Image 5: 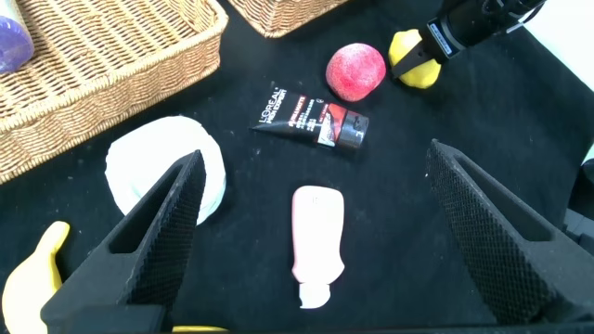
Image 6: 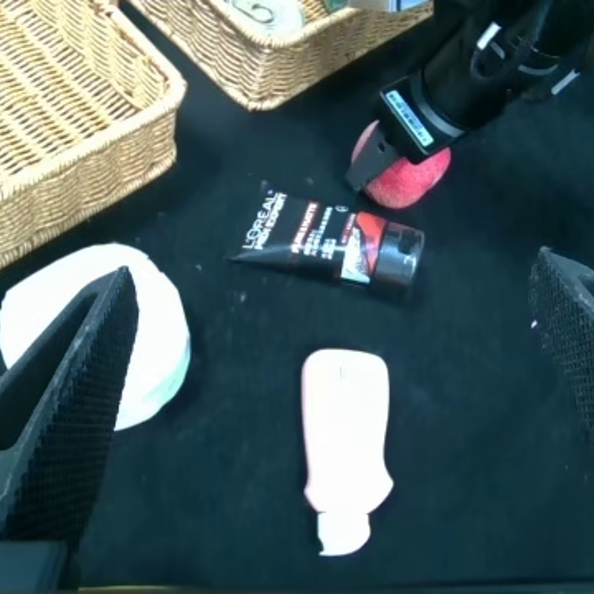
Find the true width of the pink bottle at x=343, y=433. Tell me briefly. Approximately 4.7 cm.
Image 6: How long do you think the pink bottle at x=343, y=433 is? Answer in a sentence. It measures roughly 11.3 cm.
